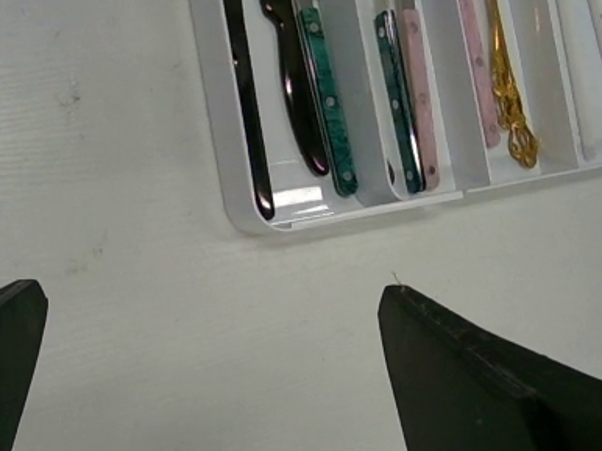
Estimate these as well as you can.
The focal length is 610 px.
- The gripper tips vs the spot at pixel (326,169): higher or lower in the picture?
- lower
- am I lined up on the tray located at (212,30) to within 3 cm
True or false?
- false
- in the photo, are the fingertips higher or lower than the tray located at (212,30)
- lower
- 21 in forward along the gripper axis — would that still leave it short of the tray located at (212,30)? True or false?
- false
